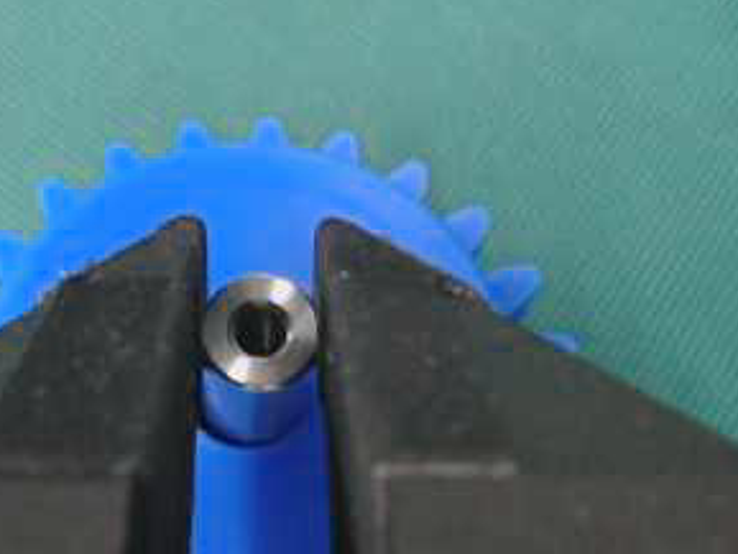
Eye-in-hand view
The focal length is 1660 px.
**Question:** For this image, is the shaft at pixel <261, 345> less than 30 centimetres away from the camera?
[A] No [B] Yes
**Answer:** [B]

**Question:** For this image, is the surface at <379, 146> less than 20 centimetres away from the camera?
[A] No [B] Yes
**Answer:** [A]

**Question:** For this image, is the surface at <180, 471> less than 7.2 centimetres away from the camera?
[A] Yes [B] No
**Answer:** [B]

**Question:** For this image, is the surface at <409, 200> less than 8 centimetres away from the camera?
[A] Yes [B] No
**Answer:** [B]

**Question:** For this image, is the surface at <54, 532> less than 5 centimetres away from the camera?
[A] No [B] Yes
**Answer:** [A]

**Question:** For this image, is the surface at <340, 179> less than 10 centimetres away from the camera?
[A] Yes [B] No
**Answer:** [B]

